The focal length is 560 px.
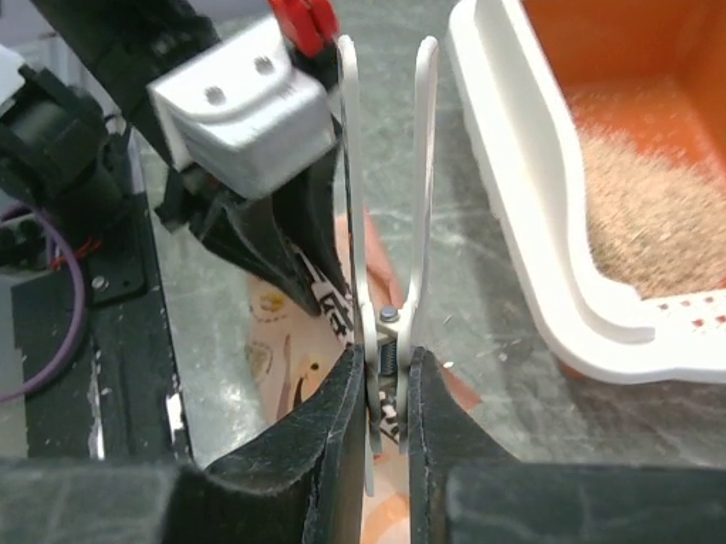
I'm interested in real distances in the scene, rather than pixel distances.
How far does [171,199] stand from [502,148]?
0.790 ft

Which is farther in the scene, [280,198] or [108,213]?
[108,213]

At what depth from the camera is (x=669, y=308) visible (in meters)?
0.34

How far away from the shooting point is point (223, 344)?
478mm

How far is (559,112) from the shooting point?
1.160ft

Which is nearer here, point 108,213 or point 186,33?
point 186,33

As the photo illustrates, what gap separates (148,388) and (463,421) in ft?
1.38

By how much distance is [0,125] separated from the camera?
0.41 meters

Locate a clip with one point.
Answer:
(425,171)

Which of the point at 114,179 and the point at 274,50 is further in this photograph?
the point at 114,179

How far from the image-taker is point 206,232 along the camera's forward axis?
0.30 metres

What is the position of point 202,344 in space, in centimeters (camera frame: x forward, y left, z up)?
(48.0, 13.5, -6.1)

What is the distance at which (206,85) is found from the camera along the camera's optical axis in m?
0.19

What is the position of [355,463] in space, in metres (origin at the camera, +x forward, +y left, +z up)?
(0.101, 0.001, -0.035)

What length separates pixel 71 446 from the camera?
0.44m

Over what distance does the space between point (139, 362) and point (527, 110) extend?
365 mm

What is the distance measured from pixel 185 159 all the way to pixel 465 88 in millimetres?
295

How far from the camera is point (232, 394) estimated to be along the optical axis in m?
0.45
